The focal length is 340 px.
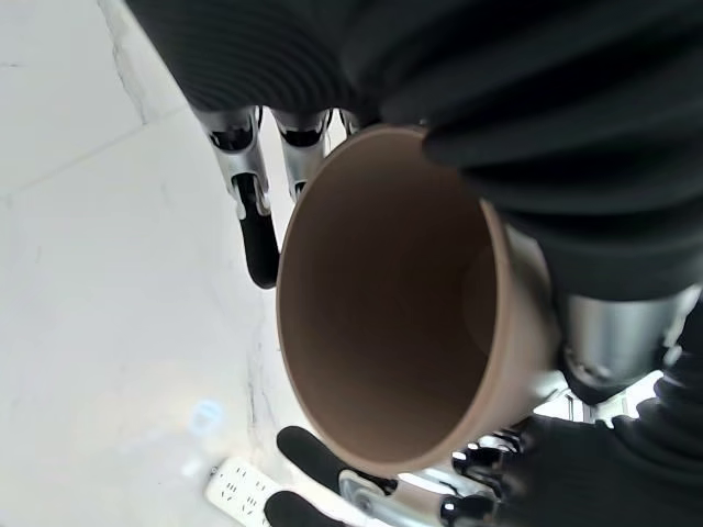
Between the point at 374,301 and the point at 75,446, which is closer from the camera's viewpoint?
the point at 374,301

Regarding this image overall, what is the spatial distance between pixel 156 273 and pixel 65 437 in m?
0.285

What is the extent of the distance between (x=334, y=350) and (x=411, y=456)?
47 mm

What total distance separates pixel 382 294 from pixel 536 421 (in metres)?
0.077

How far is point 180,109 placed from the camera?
0.817 meters

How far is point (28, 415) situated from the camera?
466 millimetres

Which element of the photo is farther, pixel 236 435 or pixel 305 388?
pixel 236 435

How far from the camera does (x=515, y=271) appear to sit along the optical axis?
6.4 centimetres

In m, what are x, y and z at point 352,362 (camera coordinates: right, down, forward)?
(-0.002, 0.028, 0.122)

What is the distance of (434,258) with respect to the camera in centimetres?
13.9

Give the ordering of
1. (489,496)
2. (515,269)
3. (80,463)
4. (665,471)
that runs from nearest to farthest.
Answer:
(515,269) → (665,471) → (489,496) → (80,463)

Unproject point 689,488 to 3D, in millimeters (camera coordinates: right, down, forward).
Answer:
(96, 59, 95)

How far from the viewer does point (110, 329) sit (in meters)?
0.559

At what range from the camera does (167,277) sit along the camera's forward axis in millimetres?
642

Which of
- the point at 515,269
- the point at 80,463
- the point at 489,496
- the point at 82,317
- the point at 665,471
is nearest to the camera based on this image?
the point at 515,269

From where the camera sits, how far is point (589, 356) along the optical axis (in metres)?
0.079

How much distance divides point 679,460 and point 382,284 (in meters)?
0.106

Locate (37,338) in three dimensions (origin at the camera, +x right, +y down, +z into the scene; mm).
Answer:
(-474, 82, 506)

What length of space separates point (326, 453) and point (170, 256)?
0.633 meters

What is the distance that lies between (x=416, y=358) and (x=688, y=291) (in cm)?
8.5

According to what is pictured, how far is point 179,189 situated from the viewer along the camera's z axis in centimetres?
73.0

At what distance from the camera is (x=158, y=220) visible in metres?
0.677

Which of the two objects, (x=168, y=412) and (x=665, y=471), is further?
(x=168, y=412)
